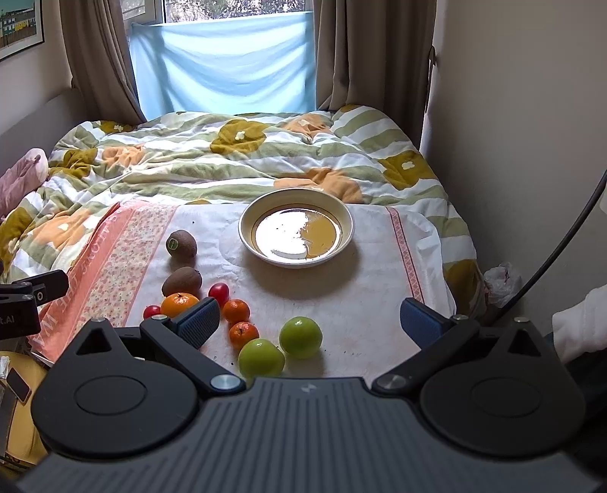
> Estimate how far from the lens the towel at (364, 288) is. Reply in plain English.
The distance from the camera to the towel at (364, 288) is 0.428 metres.
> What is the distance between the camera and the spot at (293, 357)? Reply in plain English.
The estimated depth of the spot at (293, 357) from the camera is 0.346 metres.
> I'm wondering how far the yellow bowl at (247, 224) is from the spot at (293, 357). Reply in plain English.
The vector from the spot at (293, 357) to the yellow bowl at (247, 224) has a length of 0.252 metres.
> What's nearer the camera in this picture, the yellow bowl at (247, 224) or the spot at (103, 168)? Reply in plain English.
In the depth comparison of the yellow bowl at (247, 224) and the spot at (103, 168), the closer one is the yellow bowl at (247, 224).
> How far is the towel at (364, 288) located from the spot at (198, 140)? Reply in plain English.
The distance separating the towel at (364, 288) and the spot at (198, 140) is roughly 1.041 metres.
